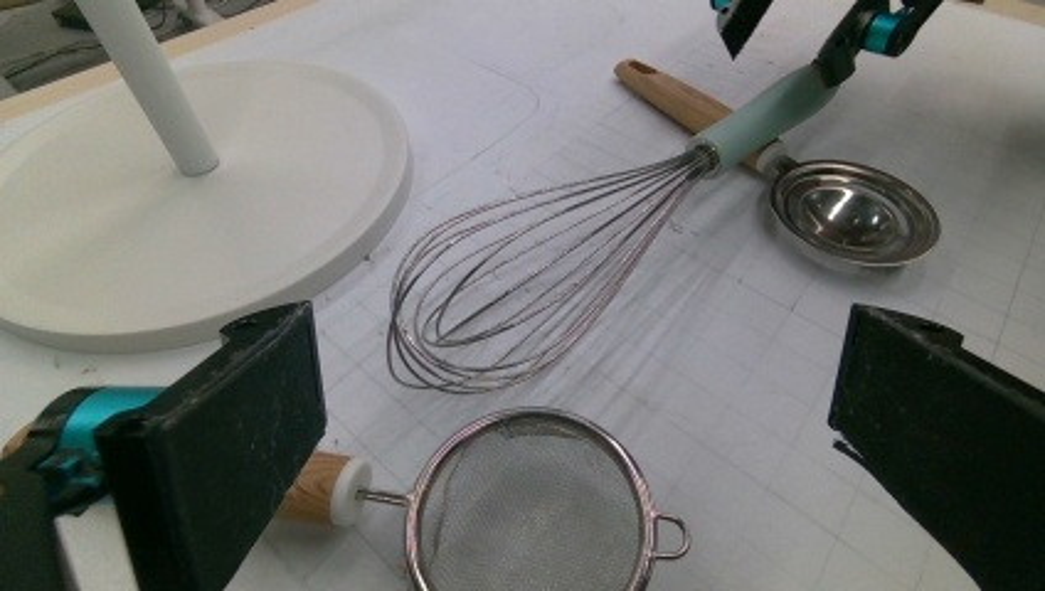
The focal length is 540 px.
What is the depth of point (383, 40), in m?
0.374
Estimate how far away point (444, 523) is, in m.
0.171
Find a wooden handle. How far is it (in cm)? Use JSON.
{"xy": [683, 104], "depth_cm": 30.0}
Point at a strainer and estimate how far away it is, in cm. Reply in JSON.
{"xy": [536, 518], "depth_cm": 17.2}
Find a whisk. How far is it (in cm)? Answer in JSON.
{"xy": [513, 274], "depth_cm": 23.8}
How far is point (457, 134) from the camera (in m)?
0.305
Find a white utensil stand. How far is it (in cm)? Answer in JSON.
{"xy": [154, 247], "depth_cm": 23.2}
